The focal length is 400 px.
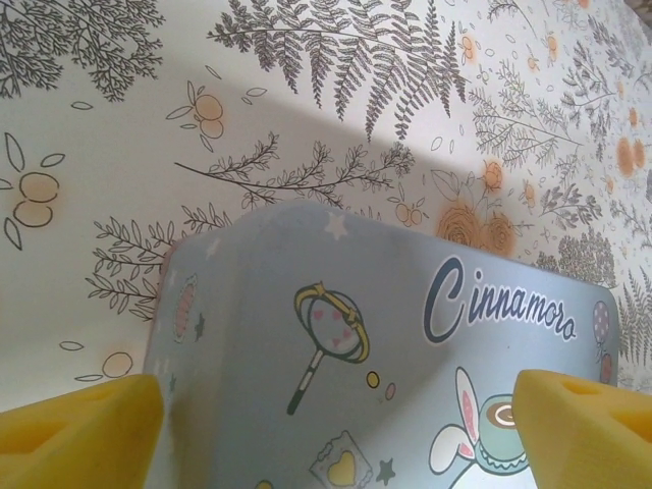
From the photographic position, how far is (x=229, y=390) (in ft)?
0.228

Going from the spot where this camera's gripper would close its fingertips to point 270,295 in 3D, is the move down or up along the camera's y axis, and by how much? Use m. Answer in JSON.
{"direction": "up", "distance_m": 0.025}

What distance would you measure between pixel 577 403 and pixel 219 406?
2.54 inches

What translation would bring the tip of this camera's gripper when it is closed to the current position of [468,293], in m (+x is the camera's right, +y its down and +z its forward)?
(0.036, -0.021, 0.015)

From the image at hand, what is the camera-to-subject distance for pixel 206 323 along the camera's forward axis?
82 mm

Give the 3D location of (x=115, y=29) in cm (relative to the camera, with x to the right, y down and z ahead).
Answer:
(-7.1, -7.2, 13.0)

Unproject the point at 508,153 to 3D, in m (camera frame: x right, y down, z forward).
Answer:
(0.121, -0.062, 0.266)

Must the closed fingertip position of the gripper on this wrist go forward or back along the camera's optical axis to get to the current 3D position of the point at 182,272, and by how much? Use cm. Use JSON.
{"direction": "forward", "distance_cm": 2.0}

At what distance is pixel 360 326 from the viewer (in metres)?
0.086

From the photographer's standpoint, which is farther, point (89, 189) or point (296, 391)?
point (89, 189)

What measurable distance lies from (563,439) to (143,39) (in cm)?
16.5

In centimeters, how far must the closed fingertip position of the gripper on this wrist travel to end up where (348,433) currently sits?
1.2

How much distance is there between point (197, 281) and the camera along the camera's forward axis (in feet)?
0.319

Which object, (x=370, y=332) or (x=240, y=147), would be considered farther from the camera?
(x=240, y=147)

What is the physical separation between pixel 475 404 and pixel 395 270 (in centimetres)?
4.8

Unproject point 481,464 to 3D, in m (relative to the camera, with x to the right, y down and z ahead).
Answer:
(0.042, 0.060, 0.109)

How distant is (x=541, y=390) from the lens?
0.082m

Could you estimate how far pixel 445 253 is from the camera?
0.339ft

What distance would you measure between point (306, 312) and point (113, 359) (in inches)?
3.23

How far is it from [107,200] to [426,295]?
0.337 feet

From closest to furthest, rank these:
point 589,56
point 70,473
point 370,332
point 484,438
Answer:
point 70,473 → point 370,332 → point 484,438 → point 589,56

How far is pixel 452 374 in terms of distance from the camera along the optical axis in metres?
0.103

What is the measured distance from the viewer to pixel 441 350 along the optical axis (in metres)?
0.101

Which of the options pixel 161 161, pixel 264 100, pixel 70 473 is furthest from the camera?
pixel 264 100

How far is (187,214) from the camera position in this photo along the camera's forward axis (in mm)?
141

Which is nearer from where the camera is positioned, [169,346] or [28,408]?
[28,408]

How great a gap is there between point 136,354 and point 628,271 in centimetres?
43.1
